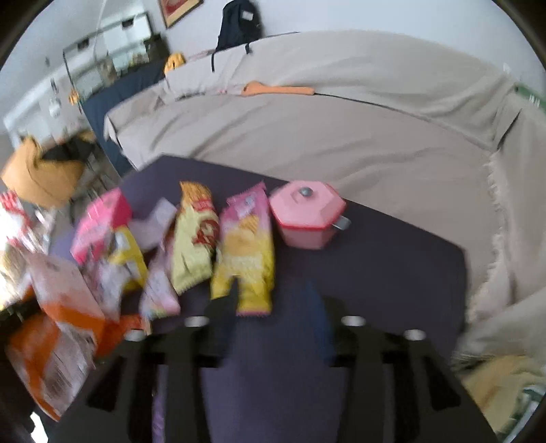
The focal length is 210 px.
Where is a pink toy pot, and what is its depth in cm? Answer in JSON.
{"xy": [307, 215], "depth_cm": 17.4}
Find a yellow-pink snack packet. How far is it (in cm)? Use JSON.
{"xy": [246, 259], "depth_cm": 16.9}
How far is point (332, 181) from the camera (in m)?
0.309
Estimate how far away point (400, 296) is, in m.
0.142
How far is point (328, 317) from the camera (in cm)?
8.1
